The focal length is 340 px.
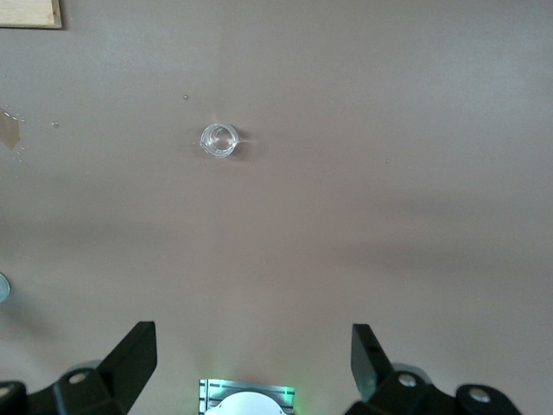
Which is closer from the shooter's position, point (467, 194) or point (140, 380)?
point (140, 380)

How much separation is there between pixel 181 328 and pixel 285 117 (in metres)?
0.448

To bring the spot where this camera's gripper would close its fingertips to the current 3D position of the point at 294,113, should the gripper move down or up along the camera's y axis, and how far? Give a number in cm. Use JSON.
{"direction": "up", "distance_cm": 20.9}

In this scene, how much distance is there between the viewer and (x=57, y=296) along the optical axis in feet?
2.095

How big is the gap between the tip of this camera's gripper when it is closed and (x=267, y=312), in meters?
0.491

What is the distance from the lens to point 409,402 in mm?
95

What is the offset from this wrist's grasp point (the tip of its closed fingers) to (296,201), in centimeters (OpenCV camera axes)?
(4.1, -7.3, 40.4)

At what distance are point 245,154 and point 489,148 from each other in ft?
1.284

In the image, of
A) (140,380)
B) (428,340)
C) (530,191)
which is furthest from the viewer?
(428,340)

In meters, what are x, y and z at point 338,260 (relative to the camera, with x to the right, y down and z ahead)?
(0.106, 0.092, 0.598)

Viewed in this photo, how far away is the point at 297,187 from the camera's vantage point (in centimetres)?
56.0

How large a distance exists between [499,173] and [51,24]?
0.727 meters

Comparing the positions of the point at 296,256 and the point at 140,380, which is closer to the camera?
the point at 140,380

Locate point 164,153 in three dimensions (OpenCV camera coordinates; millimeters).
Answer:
(-188, -91, 550)

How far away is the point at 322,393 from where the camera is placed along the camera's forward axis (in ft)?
2.263

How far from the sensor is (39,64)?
20.27 inches

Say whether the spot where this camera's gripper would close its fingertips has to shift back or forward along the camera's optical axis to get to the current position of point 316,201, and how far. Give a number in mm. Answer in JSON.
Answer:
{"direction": "forward", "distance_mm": 403}

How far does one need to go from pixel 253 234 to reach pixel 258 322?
180 millimetres

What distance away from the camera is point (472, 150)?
533 mm

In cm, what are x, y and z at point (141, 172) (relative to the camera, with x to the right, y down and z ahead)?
(-23.1, -6.1, 56.1)

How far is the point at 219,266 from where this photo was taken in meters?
0.609

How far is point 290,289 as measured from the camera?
618 millimetres

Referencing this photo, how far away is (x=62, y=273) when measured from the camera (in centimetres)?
62.3

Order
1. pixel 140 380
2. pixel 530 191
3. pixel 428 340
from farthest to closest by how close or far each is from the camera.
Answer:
pixel 428 340
pixel 530 191
pixel 140 380

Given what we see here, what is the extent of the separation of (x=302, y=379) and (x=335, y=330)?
5.27 inches

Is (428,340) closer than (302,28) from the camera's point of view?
No

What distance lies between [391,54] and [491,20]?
0.145 metres
